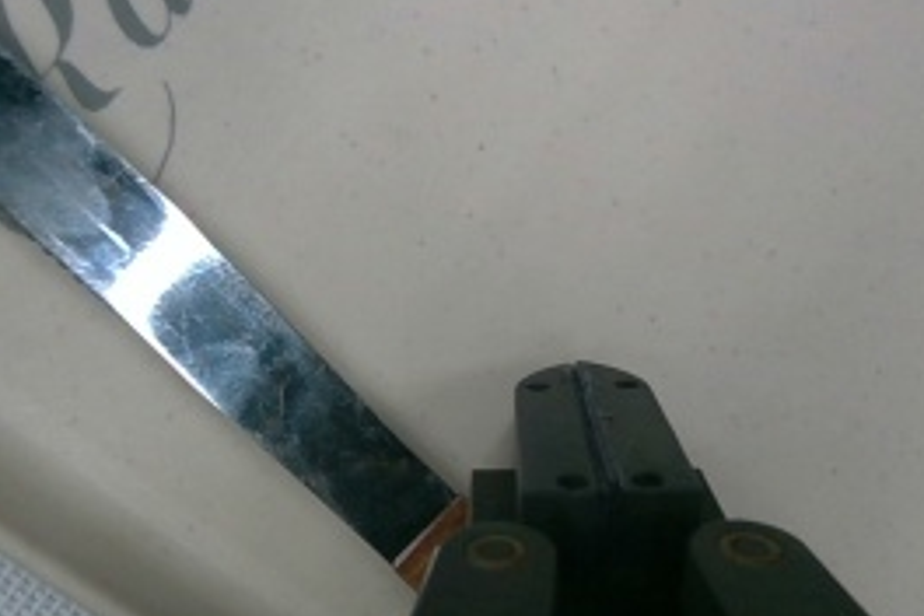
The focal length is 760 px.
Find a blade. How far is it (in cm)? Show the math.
Position in the image: (99, 218)
Edges: (88, 284), (166, 200)
Size in pixels = √((166 − 88)² + (284 − 200)²) = 115 px
Physical size ≈ 1.6 cm
Distance = focal length × physical size ÷ size in pixels = 760 × 1.6 ÷ 115 = 10.6 cm
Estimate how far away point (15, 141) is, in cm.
10.1
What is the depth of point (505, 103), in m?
0.113
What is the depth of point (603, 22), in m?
0.115
